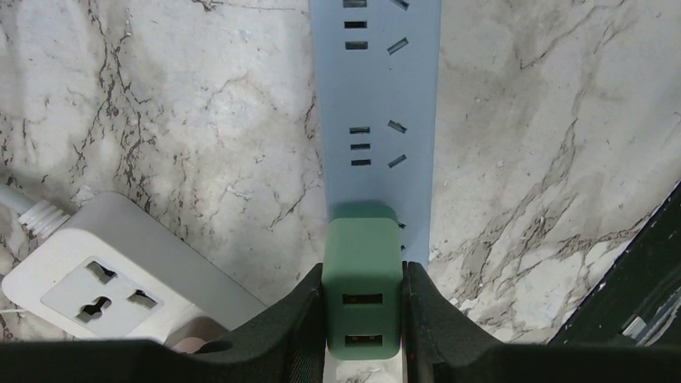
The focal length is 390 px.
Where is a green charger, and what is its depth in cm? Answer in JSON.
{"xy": [362, 275], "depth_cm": 12.1}
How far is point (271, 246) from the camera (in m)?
0.195
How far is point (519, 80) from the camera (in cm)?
17.5
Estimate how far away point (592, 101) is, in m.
0.185
